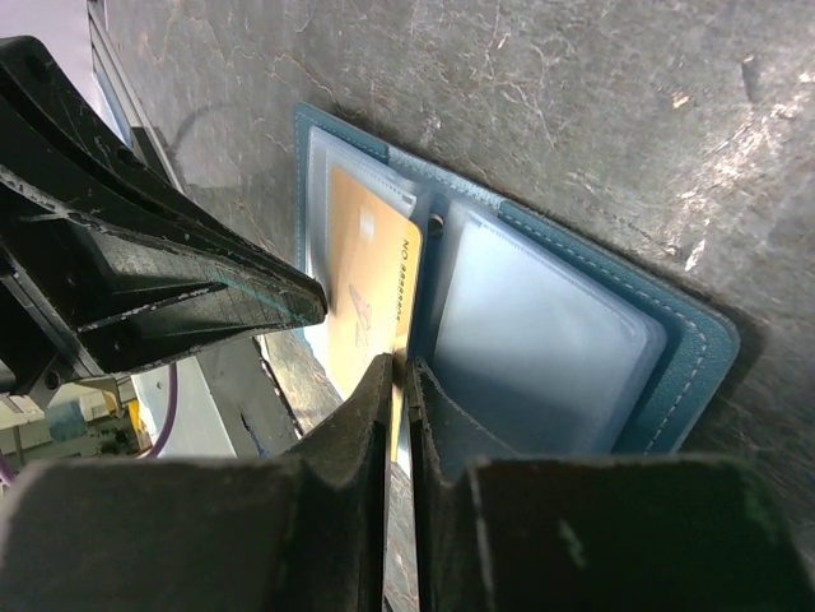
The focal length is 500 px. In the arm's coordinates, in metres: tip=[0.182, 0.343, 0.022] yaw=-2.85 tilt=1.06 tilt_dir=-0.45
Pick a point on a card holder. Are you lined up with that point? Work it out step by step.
Card holder: pixel (678, 347)
Going straight down, the gripper lands at: (429, 357)
Gap right in the image ≈ 0.075 m
Gap up in the image ≈ 0.025 m
Image right, in the arm's axes = (cos(yaw), sin(yaw)) = (cos(-2.85), sin(-2.85)) = (-0.958, -0.287)
Image up, in the arm's axes = (-sin(yaw), cos(yaw)) = (0.287, -0.958)
Move = gap right · image right + gap up · image up = 0.075 · (-0.958, -0.287) + 0.025 · (0.287, -0.958) = (-0.065, -0.045) m
New position = tip + move = (0.182, 0.343) + (-0.065, -0.045) = (0.117, 0.298) m
Length of the move = √((-0.065)² + (-0.045)²) = 0.079 m
Lined up (within 0.02 m)? 0.079 ≥ 0.02, so no
